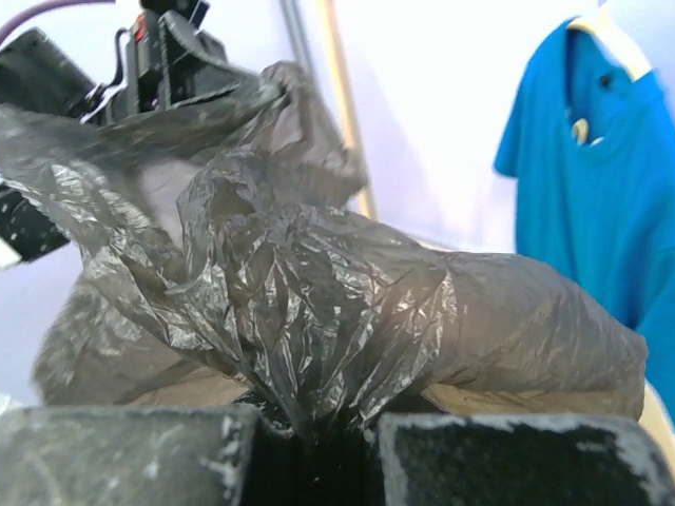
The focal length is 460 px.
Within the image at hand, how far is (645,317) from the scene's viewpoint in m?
0.364

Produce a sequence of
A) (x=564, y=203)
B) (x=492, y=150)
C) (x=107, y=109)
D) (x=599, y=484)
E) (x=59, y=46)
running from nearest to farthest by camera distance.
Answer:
(x=599, y=484)
(x=107, y=109)
(x=564, y=203)
(x=59, y=46)
(x=492, y=150)

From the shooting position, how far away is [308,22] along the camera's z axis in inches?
37.52

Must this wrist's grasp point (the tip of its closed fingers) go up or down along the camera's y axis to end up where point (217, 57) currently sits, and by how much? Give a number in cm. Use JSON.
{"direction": "up", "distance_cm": 16.2}

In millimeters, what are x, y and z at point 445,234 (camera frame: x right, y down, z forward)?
(244, -41, 1023)

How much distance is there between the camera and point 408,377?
3.74 inches

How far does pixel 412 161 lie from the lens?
97.1cm

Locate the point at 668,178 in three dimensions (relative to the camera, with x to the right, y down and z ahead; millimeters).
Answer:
(236, -53, 316)

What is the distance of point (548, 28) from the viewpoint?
646 millimetres

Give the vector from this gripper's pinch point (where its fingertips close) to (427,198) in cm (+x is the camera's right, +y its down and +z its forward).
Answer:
(19.9, -14.1, 85.2)

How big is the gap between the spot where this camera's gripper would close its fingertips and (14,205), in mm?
327

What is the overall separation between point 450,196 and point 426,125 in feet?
0.517

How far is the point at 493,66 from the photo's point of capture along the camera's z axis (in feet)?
2.417

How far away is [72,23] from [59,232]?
19.83 inches

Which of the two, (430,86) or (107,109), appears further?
(430,86)

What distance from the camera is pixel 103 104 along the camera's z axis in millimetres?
342

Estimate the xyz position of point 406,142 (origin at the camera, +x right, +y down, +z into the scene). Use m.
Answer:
(0.145, -0.230, 0.953)

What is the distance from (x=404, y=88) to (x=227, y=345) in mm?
859

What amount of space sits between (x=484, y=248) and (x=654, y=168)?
646mm

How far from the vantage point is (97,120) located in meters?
0.336

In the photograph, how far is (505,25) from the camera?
26.99 inches

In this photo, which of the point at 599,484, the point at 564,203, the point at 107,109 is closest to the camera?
the point at 599,484

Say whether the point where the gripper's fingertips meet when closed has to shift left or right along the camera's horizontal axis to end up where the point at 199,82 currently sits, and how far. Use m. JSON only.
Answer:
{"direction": "left", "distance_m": 0.090}

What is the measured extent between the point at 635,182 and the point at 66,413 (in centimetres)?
41.4

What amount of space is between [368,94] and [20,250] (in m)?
0.738

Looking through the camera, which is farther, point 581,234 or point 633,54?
point 581,234

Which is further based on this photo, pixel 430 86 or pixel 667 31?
pixel 430 86
